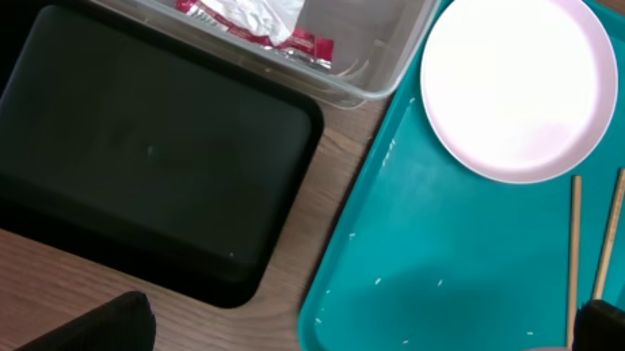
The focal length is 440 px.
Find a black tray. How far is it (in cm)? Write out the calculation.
Location: (122, 161)
Endpoints: (75, 253), (166, 36)
Size in the image = sqrt((166 - 75)**2 + (253 - 36)**2) = 235 px
Physical size ~ 19.9 cm
Depth = focal length * physical size / size in the image = 440 * 19.9 / 235 = 37.3 cm
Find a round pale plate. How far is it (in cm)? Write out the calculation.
Location: (519, 67)
Endpoints: (422, 79), (617, 79)
Size in the image = 617 - 422 = 195 px
Physical size ~ 18.3 cm
Depth = focal length * physical size / size in the image = 440 * 18.3 / 195 = 41.3 cm
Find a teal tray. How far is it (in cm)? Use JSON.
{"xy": [438, 294], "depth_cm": 41.3}
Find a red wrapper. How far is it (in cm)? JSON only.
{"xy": [305, 46], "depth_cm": 35.1}
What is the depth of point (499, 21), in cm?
40.8
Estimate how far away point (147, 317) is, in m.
0.094
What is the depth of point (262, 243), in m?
0.393
